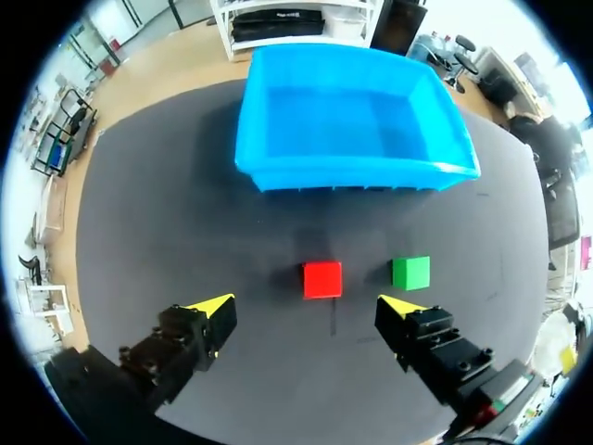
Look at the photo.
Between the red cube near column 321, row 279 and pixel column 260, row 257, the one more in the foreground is the red cube near column 321, row 279.
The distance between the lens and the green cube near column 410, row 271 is 15.7 centimeters.
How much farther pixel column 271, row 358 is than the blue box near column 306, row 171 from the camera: 3.7 centimeters.
